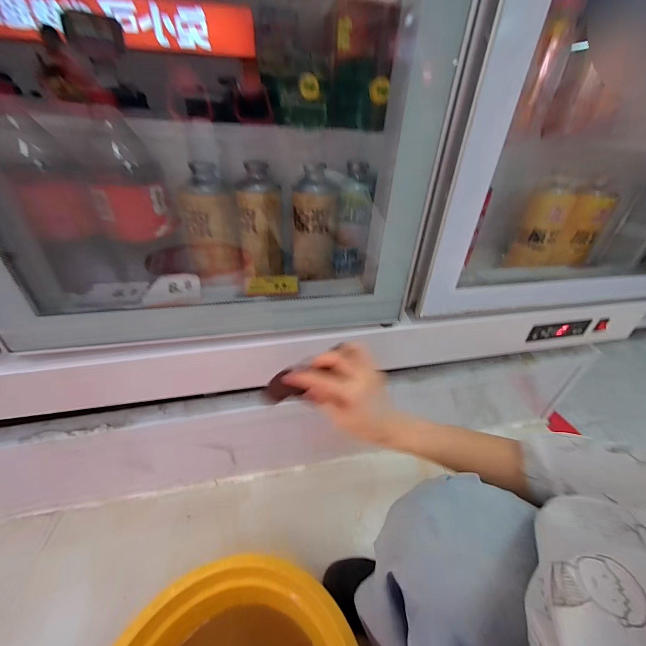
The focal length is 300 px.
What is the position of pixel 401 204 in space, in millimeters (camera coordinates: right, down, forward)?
(99, -150, 373)

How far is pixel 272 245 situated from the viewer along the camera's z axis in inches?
20.94

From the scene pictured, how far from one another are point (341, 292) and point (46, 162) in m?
0.46

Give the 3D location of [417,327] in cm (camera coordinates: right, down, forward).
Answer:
(16.0, 0.7, 50.1)

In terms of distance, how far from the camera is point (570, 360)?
677mm

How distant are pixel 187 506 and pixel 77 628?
0.20 m

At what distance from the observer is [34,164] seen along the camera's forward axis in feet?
1.29

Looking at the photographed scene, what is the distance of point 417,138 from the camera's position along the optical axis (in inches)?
12.91

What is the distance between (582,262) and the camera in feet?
2.08

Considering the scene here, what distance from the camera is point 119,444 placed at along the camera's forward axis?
53.0cm

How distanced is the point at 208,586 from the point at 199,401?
267 millimetres

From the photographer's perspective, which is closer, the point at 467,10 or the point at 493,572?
the point at 493,572

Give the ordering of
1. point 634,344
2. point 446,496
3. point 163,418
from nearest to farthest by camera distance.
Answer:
point 446,496 → point 163,418 → point 634,344

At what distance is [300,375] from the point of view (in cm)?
34.6

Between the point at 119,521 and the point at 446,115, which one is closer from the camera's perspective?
the point at 446,115

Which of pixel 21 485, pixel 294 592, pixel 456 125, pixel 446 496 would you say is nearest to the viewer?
pixel 446 496

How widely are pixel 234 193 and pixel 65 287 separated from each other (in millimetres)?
286

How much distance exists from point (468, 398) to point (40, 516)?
892 millimetres

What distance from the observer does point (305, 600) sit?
41.9 cm

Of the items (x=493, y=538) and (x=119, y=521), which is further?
(x=119, y=521)

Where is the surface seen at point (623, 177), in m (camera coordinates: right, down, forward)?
(0.599, -0.290, 0.587)

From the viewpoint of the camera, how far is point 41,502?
22.50 inches

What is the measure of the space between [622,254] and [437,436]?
1.971 feet
